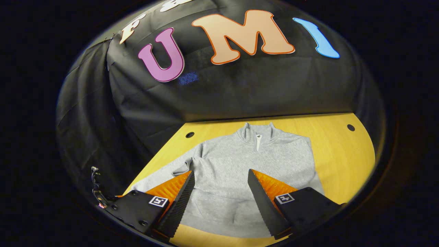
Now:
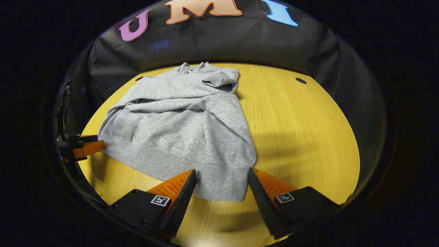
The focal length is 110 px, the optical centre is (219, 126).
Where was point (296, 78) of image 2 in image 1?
[347, 125]
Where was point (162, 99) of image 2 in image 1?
hidden
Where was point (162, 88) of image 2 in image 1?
hidden
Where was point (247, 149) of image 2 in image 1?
out of view
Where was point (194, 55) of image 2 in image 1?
[253, 110]
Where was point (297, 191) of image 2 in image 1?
on the gripper
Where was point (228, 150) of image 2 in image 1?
hidden
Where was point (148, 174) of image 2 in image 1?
out of view
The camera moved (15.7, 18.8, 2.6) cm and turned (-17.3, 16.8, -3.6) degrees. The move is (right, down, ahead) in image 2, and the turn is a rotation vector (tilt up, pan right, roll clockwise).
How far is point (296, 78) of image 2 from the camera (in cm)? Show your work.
Match in image 1: (347, 125)
Lens distortion: too large to triangulate
Estimated depth ≈ 38.1 cm
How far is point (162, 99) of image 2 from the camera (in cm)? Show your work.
Match in image 1: hidden, so can't triangulate
Estimated depth ≈ 24.2 cm
